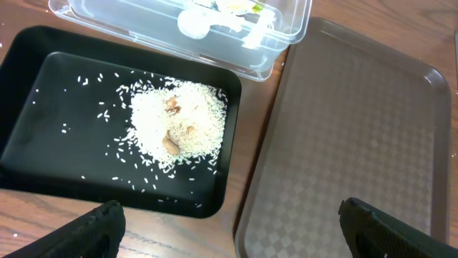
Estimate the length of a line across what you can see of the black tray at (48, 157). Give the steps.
Physical size ≈ 19.4 cm
Edges: (102, 201), (125, 46)
Size in pixels = √((125 - 102)² + (201 - 46)²) = 157 px
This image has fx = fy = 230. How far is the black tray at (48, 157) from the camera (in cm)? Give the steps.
Depth = focal length × physical size / size in pixels = 230 × 19.4 / 157 = 28.4 cm
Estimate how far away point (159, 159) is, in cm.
29.8
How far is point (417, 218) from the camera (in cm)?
34.7
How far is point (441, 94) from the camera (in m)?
0.416
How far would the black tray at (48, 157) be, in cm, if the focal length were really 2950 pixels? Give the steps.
Depth = focal length × physical size / size in pixels = 2950 × 19.4 / 157 = 364.5 cm
